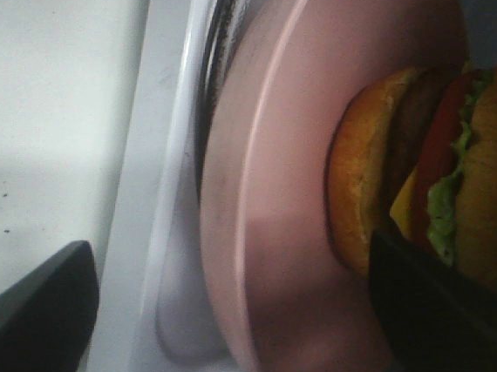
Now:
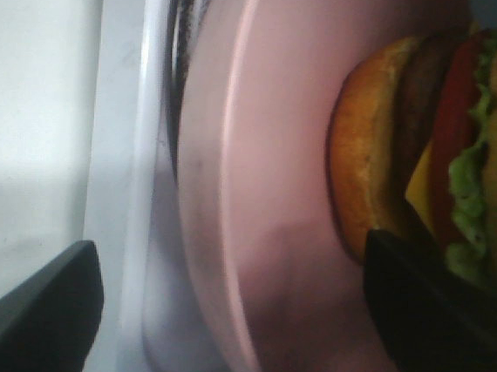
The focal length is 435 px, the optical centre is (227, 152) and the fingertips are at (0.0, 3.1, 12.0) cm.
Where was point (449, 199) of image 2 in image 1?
[426, 219]
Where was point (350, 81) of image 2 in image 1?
[352, 106]
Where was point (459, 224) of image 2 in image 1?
[432, 240]
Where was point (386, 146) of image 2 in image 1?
[378, 168]
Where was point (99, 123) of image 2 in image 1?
[133, 135]
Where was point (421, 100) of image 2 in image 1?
[412, 130]
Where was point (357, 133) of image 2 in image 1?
[354, 154]
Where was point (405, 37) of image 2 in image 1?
[405, 69]
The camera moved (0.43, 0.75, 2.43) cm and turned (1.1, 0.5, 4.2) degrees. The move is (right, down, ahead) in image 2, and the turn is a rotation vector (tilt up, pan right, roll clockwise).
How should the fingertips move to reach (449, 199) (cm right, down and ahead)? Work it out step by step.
Match in image 1: (426, 219)
Lens distortion: small
With the camera's turn undone = (426, 219) rotated by (-1.1, -0.5, -4.2) degrees = (427, 213)
Disparity in x = 427 - 449 = -22 px
Pixels from centre = 427 - 227 = 200 px
Depth = (focal length * move right - pixels from centre * move ahead) / disparity = (435 * 0.43 - 200 * 2.43) / (-22) = (187.05 - 486) / (-22) = -298.95 / (-22) = 13.6 cm
Right of the camera = (x - centre x) * depth / focal length = (449 - 227) * 13.6 / 435 = 6.9 cm
Down from the camera = (y - centre y) * depth / focal length = (199 - 152) * 13.6 / 435 = 1.5 cm
Offset = (right, down, depth) - fingertips = (6.9, 1.5, 13.6) - (0.0, 3.1, 12.0) = (6.9, -1.6, 1.6) cm
Between the fingers? no
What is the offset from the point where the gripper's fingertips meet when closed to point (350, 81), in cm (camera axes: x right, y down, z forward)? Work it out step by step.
Match in image 1: (352, 106)
Lens distortion: small
With the camera's turn undone = (352, 106) rotated by (-1.1, -0.5, -4.2) degrees = (344, 106)
Disparity in y = 106 - 81 = 25 px
Pixels from centre = 106 - 152 = -46 px
Depth = (focal length * move down - pixels from centre * move ahead) / disparity = (435 * 0.75 - (-46) * 2.43) / 25 = (326.25 - (-111.78)) / 25 = 438.03 / 25 = 17.5 cm
Right of the camera = (x - centre x) * depth / focal length = (350 - 227) * 17.5 / 435 = 4.9 cm
Down from the camera = (y - centre y) * depth / focal length = (81 - 152) * 17.5 / 435 = -2.9 cm
Offset = (right, down, depth) - fingertips = (4.9, -2.9, 17.5) - (0.0, 3.1, 12.0) = (4.9, -6.0, 5.5) cm
Between the fingers? no
